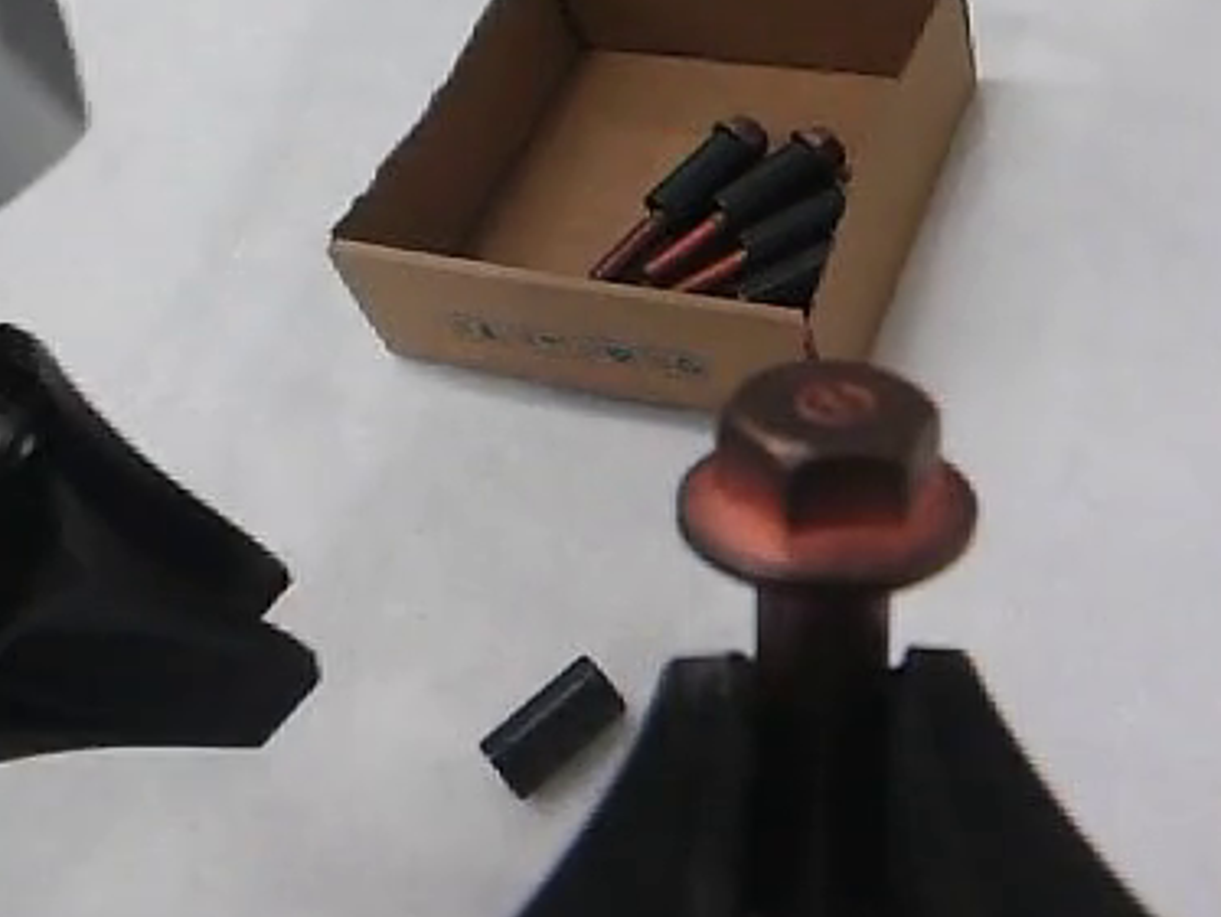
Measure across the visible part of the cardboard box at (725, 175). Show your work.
Actual size ~ 16.3 cm
Endpoints: (397, 148), (930, 192)
Size in pixels = sqrt((930 - 397)**2 + (192 - 148)**2) = 535 px
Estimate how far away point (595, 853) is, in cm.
8.4
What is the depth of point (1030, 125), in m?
0.512
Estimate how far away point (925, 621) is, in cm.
40.7
